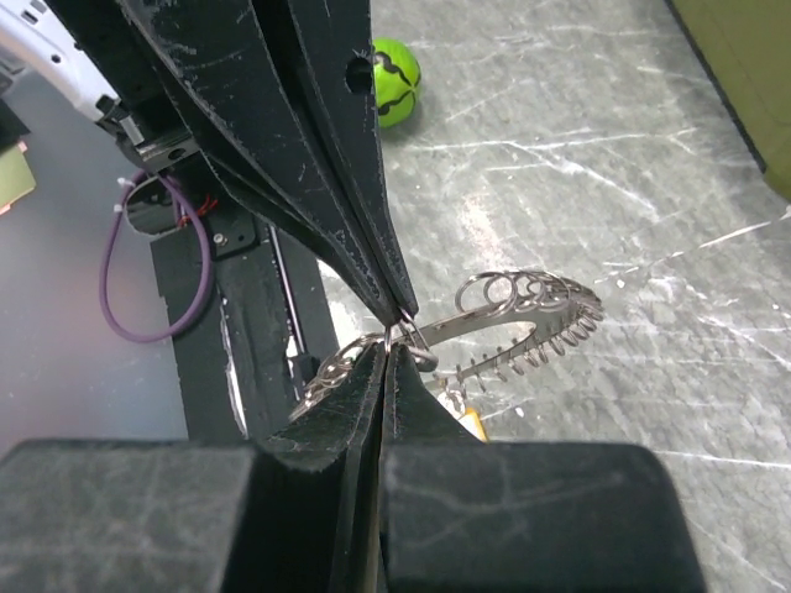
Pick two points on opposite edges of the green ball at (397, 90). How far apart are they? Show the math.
Actual size ≈ 7.2 cm
Endpoints: (397, 41), (397, 122)
Apparent size = 122 − 41 = 81 px
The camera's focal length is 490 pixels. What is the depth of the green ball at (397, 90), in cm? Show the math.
Depth = focal length × actual size / apparent size = 490 × 7.2 / 81 = 43.6 cm
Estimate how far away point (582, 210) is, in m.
0.45
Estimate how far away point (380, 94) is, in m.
0.45
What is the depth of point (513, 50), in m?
0.51
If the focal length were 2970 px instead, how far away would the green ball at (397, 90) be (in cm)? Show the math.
Depth = focal length × actual size / apparent size = 2970 × 7.2 / 81 = 264.0 cm
